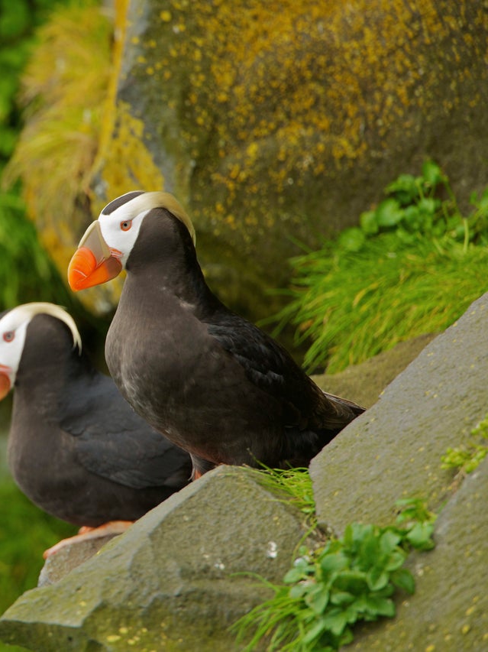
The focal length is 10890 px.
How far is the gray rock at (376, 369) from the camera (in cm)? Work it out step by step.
Endpoints: (314, 381), (437, 334)
Actual size ≈ 11.0 cm
Size in the image = sqrt((437 - 314)^2 + (381 - 334)^2) = 132 px
Distance from the camera = focal length * actual size / size in the image = 10890 * 11.0 / 132 = 907.5 cm
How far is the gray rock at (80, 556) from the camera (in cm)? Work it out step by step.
Endpoints: (37, 587), (111, 534)
Actual size ≈ 7.6 cm
Size in the image = sqrt((111 - 37)^2 + (587 - 534)^2) = 91 px
Distance from the camera = focal length * actual size / size in the image = 10890 * 7.6 / 91 = 909.5 cm
